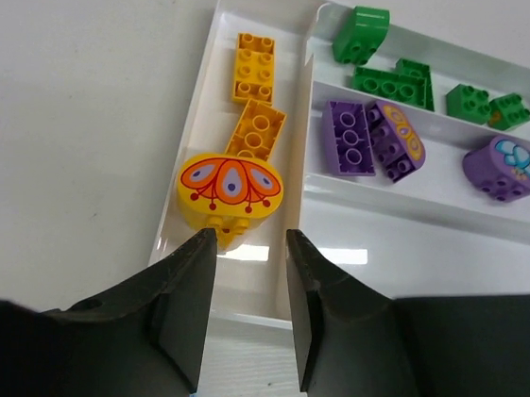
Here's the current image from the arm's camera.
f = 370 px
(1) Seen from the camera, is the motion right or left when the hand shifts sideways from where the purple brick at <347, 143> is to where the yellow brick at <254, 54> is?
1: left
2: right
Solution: 1: left
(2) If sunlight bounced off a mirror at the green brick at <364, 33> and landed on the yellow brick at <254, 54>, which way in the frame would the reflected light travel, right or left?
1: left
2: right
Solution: 1: left
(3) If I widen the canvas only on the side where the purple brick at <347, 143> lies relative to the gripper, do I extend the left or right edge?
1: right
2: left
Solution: 1: right
